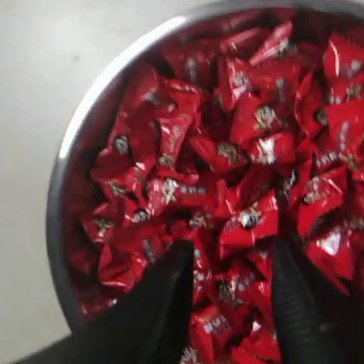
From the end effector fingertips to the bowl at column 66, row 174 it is 13.3 centimetres.
